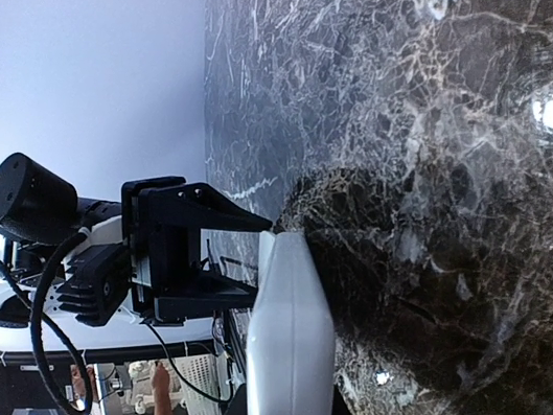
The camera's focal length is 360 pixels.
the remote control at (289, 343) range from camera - 60 mm
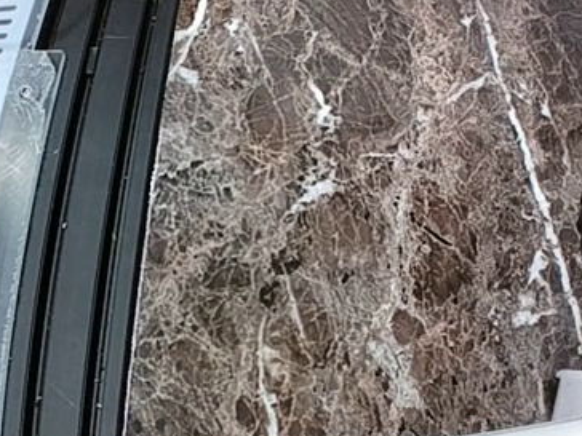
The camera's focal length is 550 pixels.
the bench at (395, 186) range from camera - 276 mm
